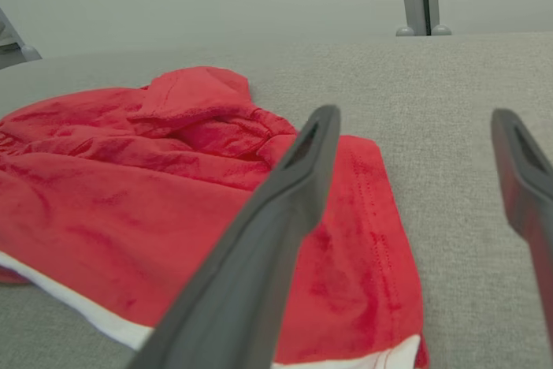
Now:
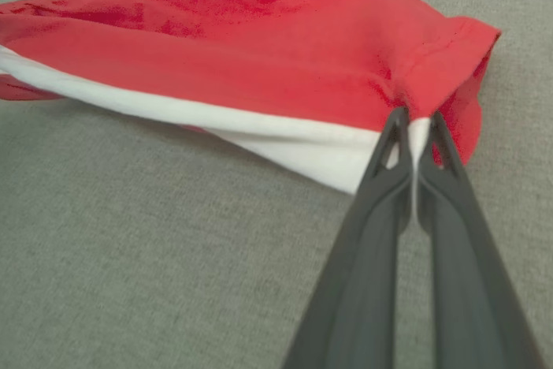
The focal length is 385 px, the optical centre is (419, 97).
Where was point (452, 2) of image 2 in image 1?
[419, 48]
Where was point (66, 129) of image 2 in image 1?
hidden
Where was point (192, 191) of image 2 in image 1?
hidden
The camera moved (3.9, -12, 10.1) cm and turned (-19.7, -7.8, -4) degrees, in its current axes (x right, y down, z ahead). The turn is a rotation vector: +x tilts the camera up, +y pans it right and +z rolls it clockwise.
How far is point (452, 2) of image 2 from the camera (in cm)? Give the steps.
In image 1: (419, 48)
Lens distortion: small
Without the rotation = (419, 48) rotated by (19.7, 7.8, 4) degrees = (484, -98)
Disparity in y = -98 − 2 = -100 px
Pixels from centre = -98 − 97 = -195 px
Depth = (focal length × move down − pixels from centre × move ahead) / disparity = (385 × (-12) − (-195) × 10.1) / (-100) = (-4620 − (-1969.5)) / (-100) = -2650.5 / (-100) = 26.5 cm
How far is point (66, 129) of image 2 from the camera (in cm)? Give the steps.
In image 1: hidden, so can't triangulate
Estimated depth ≈ 23.5 cm
